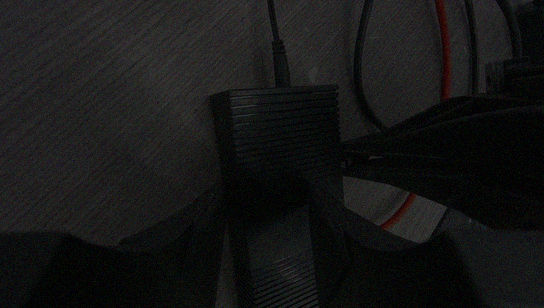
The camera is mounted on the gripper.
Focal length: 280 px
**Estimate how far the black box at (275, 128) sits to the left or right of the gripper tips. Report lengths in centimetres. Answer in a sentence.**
The arm's lateral step to align the jaws with the black box at (275, 128) is 0.5 centimetres right.

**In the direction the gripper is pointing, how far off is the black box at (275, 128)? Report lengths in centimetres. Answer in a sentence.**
The fingertips would draw even with the black box at (275, 128) after a forward move of 1.7 centimetres.

